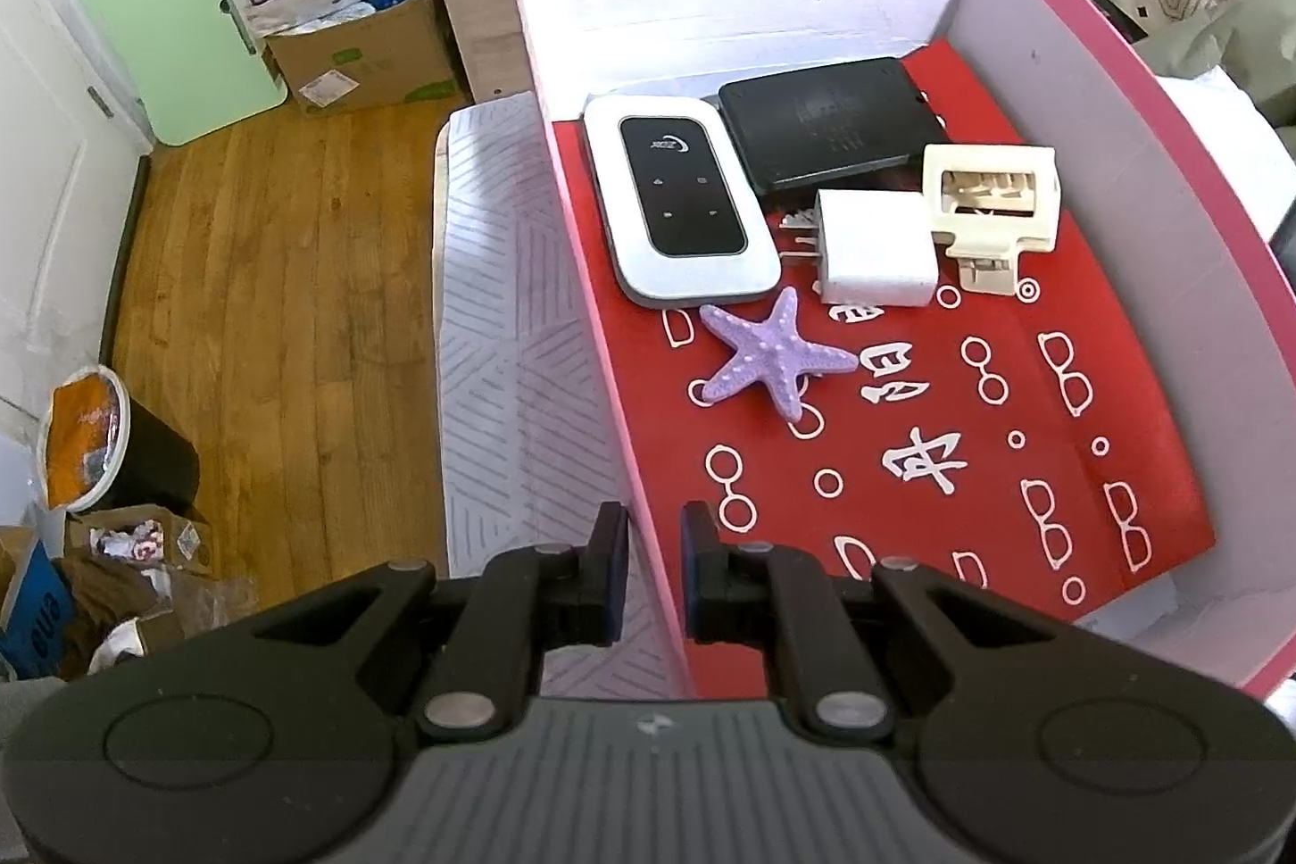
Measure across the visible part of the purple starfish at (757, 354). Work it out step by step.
Actual span ≈ 4.3 cm
Opposite edges: (713, 305), (801, 402)
Apparent span = √((801 − 713)² + (402 − 305)²) = 131 px
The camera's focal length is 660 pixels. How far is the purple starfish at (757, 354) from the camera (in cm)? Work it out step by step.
Distance = focal length × actual span / apparent span = 660 × 4.3 / 131 = 21.7 cm
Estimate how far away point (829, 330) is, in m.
0.216
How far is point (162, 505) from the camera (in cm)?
83.0
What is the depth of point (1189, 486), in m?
0.173
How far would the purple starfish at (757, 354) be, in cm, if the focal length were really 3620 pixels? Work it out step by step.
Distance = focal length × actual span / apparent span = 3620 × 4.3 / 131 = 118.8 cm
